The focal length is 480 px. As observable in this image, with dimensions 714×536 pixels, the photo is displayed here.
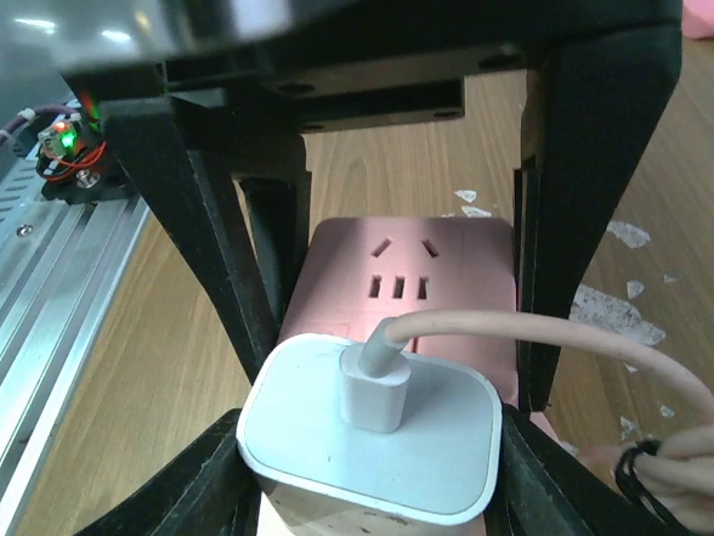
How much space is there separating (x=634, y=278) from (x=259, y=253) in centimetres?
17.5

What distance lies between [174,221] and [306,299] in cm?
3.9

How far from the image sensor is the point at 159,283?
26.2 cm

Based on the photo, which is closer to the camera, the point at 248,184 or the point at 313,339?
the point at 313,339

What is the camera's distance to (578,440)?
0.17m

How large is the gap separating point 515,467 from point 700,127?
28.8 centimetres

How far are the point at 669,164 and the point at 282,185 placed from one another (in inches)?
9.09

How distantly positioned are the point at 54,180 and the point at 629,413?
0.37 m

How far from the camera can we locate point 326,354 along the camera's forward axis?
86 millimetres

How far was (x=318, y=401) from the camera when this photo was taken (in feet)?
0.26

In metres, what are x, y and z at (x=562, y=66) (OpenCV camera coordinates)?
(0.032, -0.032, 0.073)

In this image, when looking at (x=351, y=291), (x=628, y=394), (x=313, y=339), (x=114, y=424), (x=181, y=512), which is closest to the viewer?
(x=181, y=512)

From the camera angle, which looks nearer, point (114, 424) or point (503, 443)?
point (503, 443)

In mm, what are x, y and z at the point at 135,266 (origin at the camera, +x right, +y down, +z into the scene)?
(-127, -1, 274)

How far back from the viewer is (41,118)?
0.40 metres

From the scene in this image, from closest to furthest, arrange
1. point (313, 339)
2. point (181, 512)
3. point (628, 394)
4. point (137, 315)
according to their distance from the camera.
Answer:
point (181, 512), point (313, 339), point (628, 394), point (137, 315)

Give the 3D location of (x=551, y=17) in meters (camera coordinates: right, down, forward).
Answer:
(0.029, -0.038, 0.070)

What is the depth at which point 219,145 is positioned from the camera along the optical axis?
10.6 cm

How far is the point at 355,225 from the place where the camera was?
0.458ft

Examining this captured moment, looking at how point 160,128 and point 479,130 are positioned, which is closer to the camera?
point 160,128

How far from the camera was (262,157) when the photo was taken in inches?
4.93

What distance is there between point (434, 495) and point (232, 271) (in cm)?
6.3

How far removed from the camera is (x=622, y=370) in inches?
7.45
